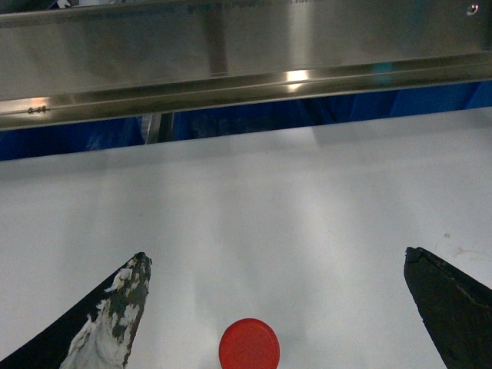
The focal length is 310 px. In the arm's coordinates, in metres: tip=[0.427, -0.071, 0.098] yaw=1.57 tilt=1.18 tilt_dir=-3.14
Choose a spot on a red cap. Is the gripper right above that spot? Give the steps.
Red cap: at (250, 345)
Going straight down, the gripper lands at: (272, 338)
Error right in the image ≈ -0.014 m
Error up in the image ≈ -0.003 m
Image right, in the arm's axes = (cos(yaw), sin(yaw)) = (cos(1.57), sin(1.57)) = (0.001, 1.000)
Image up, in the arm's axes = (-sin(yaw), cos(yaw)) = (-1.000, 0.001)
Move = error right × image right + error up × image up = -0.014 × (0.001, 1.000) + (-0.003) × (-1.000, 0.001) = (0.003, -0.014) m
Goal = tip + move = (0.427, -0.071) + (0.003, -0.014) = (0.430, -0.085) m
Length of the move = √(0.003² + (-0.014)²) = 0.014 m
Lined up (within 0.02 m)? 0.014 < 0.02, so yes
